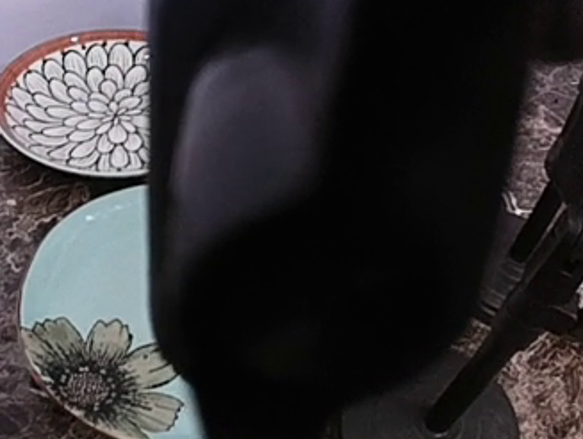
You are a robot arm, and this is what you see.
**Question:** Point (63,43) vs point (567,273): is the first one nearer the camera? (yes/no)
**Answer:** No

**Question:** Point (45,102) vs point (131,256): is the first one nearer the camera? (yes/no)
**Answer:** No

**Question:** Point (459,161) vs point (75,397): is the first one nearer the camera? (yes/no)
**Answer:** Yes

